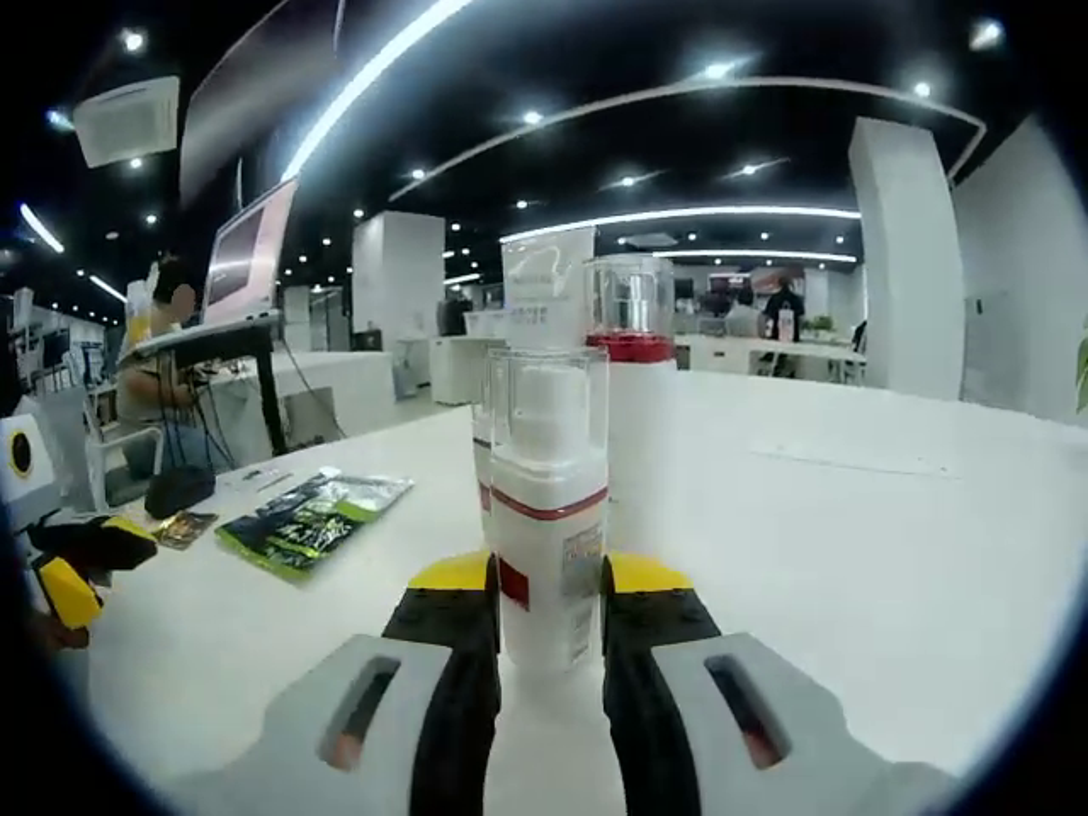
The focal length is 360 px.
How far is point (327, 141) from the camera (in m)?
2.247
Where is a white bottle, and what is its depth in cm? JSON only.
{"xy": [549, 420], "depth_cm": 8.8}
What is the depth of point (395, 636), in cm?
6.5
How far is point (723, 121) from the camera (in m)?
2.147
